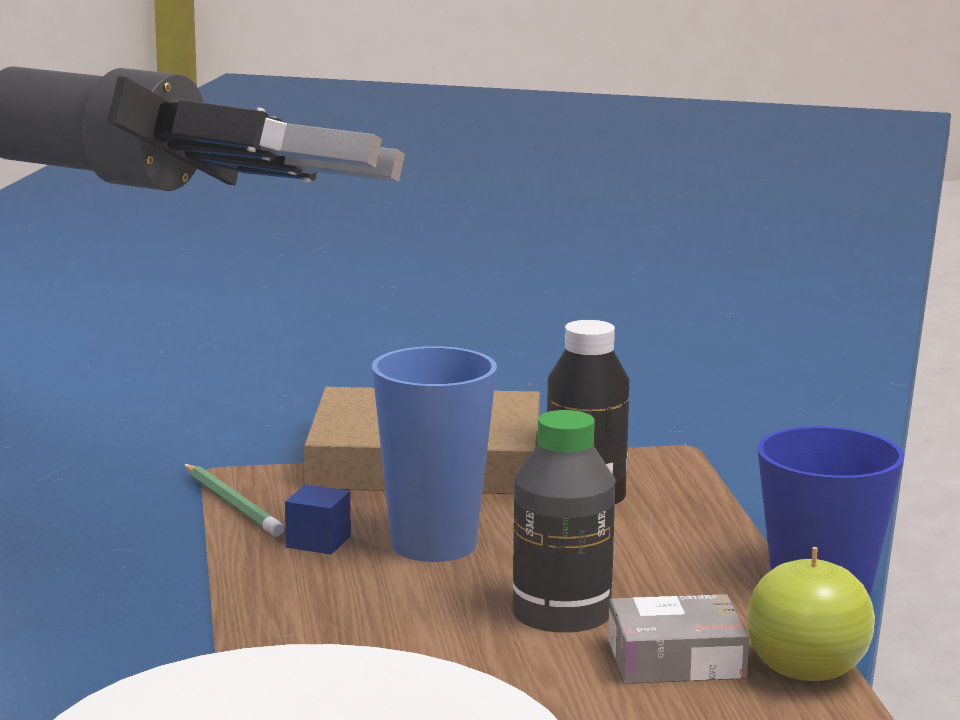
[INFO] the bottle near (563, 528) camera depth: 1.11 metres.
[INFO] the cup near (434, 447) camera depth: 1.19 metres.
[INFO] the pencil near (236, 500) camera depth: 1.29 metres.
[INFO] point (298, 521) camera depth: 1.23 metres.
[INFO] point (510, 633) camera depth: 1.13 metres.
